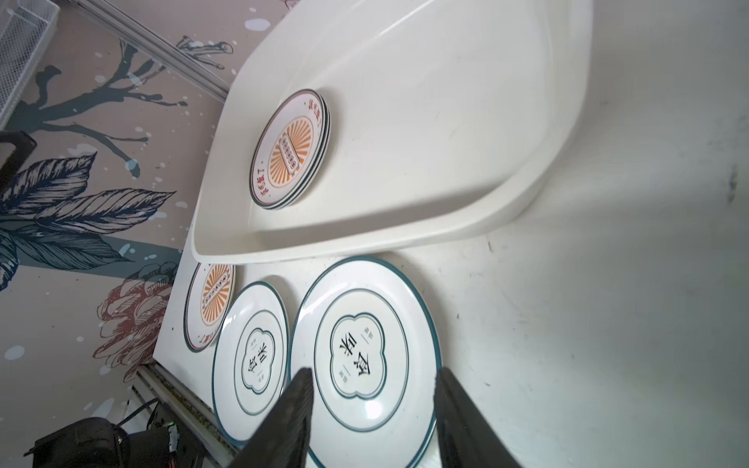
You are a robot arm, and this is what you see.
From the end effector fingertips to the plate at (365, 340) it is 17 cm.
